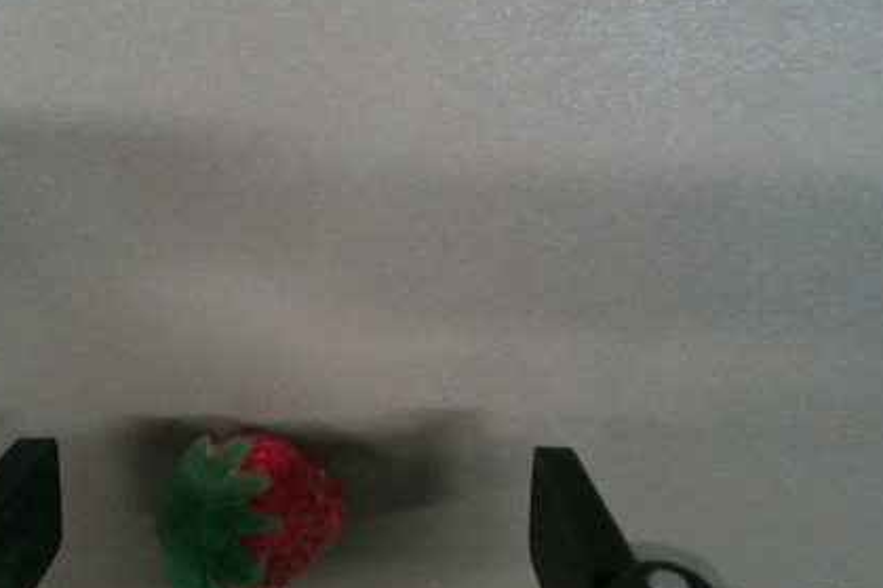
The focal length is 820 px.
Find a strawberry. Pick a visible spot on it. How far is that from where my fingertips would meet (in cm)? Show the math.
Where the fingertips would meet: pixel (296, 493), depth: about 16.4 cm
Strawberry: pixel (249, 511), depth: about 15.0 cm
Forward = object depth - fingertip depth = 15.0 - 16.4 = -1.4 cm
Right of the fingertips: about -0.8 cm
Down from the fingertips: about -0.2 cm
Total distance = sqrt(forward^2 + right^2 + down^2) = sqrt((-1.4)^2 + (-0.8)^2 + (-0.2)^2) = 1.6 cm
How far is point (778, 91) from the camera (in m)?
0.163
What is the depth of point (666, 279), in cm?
16.6
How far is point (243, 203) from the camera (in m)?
0.158
